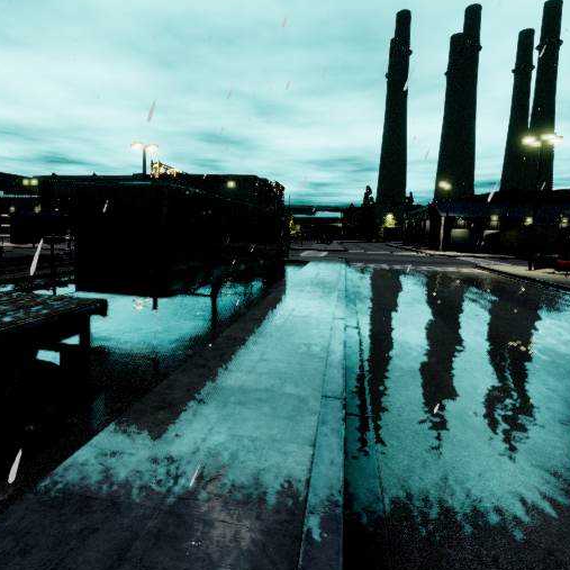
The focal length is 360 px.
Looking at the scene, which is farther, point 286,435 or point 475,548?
point 286,435

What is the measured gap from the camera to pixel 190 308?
13.0 meters

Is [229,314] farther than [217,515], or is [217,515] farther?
[229,314]

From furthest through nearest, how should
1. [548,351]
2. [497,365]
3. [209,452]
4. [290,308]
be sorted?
[290,308] → [548,351] → [497,365] → [209,452]

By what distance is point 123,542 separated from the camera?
2.90 m

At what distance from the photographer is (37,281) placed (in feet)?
48.1

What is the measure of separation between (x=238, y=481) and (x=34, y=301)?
4601 millimetres

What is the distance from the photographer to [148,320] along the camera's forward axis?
11120 millimetres

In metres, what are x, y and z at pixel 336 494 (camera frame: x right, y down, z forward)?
(0.48, 1.94, 3.51)

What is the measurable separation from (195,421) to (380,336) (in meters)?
6.26

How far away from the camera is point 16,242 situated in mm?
20676

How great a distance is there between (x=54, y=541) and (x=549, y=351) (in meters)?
10.3

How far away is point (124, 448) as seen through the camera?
4.07 metres

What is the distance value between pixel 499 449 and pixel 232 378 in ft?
12.7

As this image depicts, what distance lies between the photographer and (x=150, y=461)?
3864 millimetres

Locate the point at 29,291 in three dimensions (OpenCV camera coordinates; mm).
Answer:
(-8770, 226, 12147)

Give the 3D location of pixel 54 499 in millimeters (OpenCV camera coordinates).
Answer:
(-2059, 1907, 3286)

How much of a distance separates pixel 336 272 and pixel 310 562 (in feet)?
64.8

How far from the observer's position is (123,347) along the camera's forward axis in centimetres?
862

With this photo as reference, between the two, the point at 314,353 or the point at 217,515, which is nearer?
the point at 217,515

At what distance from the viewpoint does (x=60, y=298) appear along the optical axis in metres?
6.12

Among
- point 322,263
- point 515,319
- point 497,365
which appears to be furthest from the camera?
point 322,263

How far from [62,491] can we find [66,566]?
0.85 meters
